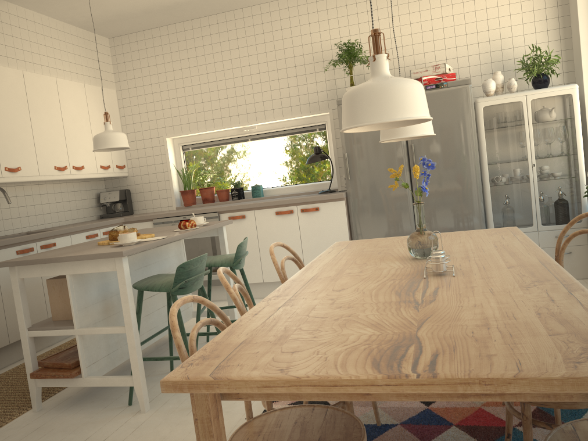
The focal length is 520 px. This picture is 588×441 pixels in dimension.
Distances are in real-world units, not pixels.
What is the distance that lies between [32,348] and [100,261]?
27.9 inches

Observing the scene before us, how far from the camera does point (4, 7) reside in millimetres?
4324

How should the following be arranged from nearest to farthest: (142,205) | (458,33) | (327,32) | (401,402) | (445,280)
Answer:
(445,280), (401,402), (458,33), (327,32), (142,205)

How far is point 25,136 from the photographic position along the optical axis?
4.41m

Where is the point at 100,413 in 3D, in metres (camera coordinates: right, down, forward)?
(-1.04, 1.03, 2.77)

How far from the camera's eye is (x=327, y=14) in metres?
5.01

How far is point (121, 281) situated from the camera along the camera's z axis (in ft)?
8.68

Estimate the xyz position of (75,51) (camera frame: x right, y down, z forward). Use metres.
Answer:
(-2.19, -1.69, 5.14)

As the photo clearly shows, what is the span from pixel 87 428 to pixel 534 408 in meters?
2.12

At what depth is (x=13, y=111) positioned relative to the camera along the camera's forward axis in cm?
431

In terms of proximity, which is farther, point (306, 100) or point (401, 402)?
point (306, 100)

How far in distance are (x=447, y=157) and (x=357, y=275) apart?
113 inches

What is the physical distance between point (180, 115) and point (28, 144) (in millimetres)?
1617

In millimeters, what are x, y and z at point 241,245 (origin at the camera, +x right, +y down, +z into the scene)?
(-339, 163, 3360)

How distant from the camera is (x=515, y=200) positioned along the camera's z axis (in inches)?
170

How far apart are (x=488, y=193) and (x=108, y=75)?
4.12 m

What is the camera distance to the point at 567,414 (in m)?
2.13

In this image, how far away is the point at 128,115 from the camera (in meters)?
5.73

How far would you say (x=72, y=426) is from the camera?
266 centimetres

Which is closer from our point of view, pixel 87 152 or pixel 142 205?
pixel 87 152

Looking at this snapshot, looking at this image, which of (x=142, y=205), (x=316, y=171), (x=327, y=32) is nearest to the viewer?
(x=327, y=32)

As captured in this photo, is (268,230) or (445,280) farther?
(268,230)

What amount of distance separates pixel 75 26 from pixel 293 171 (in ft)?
8.66
